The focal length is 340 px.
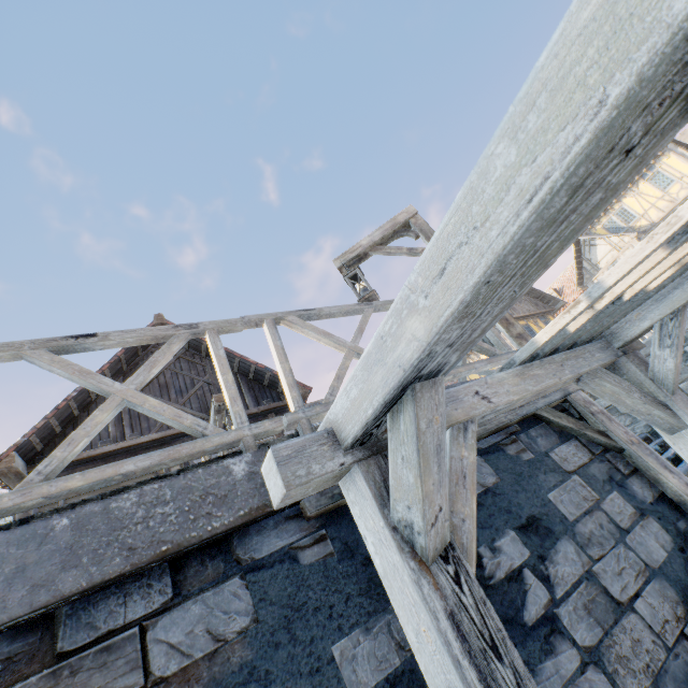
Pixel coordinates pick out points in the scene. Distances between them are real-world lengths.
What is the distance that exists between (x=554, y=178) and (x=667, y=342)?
9.77 ft

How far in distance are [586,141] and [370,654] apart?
7.41 feet

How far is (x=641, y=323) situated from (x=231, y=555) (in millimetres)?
3427

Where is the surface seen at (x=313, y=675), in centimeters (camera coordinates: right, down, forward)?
(-15, 158, 163)

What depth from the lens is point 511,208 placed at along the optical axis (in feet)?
2.37

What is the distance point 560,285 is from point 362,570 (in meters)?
33.9

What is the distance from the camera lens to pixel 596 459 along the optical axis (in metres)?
3.20

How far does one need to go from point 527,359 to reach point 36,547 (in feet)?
9.30

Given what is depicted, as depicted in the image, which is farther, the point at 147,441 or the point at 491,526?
the point at 147,441

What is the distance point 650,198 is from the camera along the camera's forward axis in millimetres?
21875

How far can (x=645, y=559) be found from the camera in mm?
2535

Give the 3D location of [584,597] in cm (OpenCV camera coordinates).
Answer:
(155, 163, 222)

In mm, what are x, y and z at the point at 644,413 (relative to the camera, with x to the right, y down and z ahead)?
(2351, 542, 2691)

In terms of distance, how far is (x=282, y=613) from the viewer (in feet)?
5.85

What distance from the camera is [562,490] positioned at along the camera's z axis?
9.29 feet

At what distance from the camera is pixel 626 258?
1.72 m

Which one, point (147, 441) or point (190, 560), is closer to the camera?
point (190, 560)

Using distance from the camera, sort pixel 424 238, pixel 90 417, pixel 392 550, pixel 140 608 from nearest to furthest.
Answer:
1. pixel 392 550
2. pixel 140 608
3. pixel 90 417
4. pixel 424 238

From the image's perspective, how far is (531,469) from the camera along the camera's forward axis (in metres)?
2.92

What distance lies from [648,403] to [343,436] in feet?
8.54

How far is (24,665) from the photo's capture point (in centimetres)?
144

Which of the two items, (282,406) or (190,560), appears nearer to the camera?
(190,560)

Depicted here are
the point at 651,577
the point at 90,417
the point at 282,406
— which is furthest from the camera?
the point at 282,406
